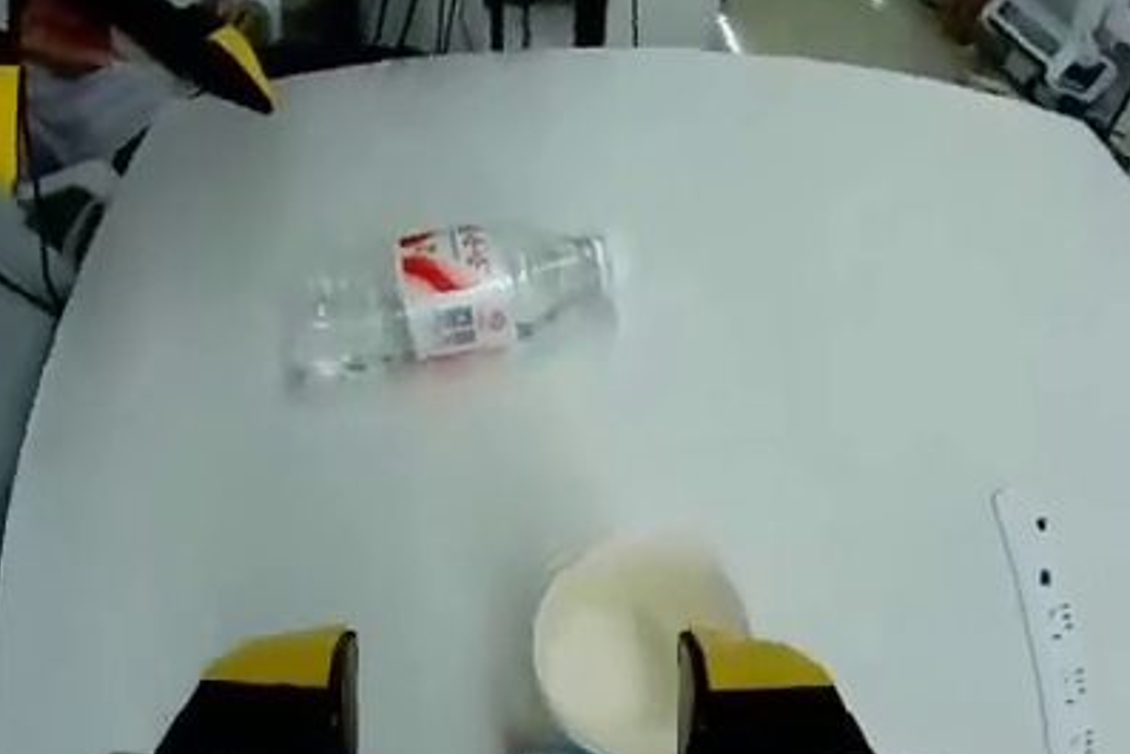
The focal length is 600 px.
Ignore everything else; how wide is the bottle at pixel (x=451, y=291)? The bottle at pixel (x=451, y=291) measures 6.1 cm across.
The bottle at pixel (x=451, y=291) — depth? The picture puts the bottle at pixel (x=451, y=291) at a depth of 27.1 cm.
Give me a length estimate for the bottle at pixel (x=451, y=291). End to end, the bottle at pixel (x=451, y=291) spans about 16.3 cm.
